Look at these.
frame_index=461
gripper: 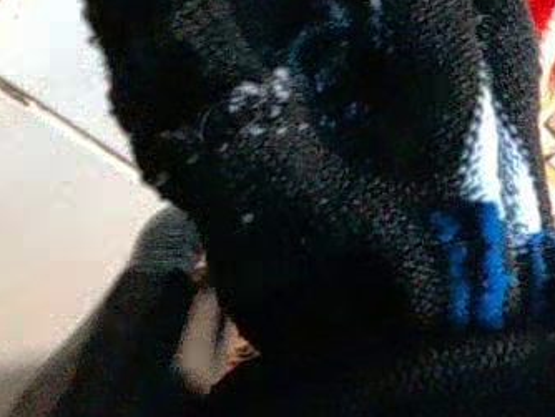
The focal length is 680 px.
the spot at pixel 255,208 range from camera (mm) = 62
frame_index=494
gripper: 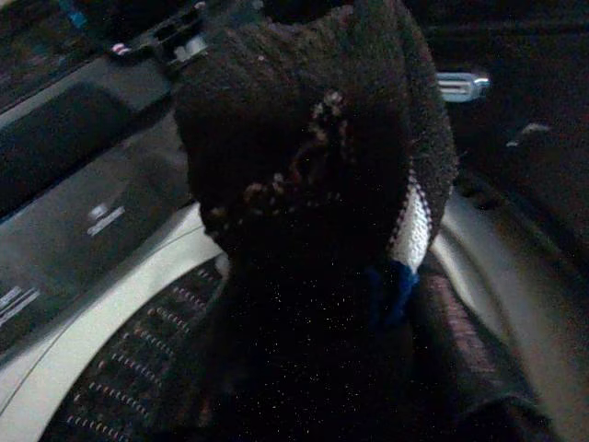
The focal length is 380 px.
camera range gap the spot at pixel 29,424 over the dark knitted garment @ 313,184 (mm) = 259
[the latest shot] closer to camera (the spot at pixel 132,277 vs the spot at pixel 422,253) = spot at pixel 422,253
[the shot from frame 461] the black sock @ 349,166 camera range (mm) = 63
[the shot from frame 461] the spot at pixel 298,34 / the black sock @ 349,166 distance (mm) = 14
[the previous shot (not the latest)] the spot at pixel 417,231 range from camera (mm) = 61
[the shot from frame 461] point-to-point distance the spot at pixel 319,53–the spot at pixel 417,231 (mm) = 19
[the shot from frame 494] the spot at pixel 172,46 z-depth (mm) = 277
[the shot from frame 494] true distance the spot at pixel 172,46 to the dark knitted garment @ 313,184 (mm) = 268
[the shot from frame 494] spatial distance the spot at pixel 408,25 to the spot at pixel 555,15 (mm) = 160
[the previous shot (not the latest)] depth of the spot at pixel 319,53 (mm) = 65
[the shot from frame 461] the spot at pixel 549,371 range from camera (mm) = 63
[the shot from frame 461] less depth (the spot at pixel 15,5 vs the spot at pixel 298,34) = spot at pixel 298,34
